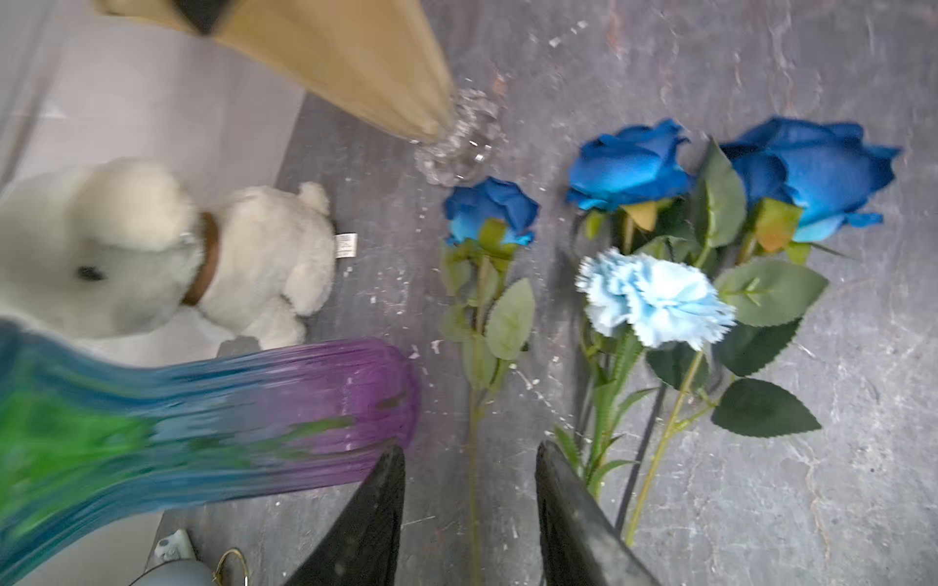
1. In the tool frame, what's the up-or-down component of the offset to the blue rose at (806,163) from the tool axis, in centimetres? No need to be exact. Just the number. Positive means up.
7
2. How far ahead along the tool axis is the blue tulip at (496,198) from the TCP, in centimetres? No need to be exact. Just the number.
15
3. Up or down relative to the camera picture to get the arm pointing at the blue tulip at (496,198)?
up
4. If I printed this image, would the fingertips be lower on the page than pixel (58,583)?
no
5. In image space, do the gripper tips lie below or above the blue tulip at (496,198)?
below
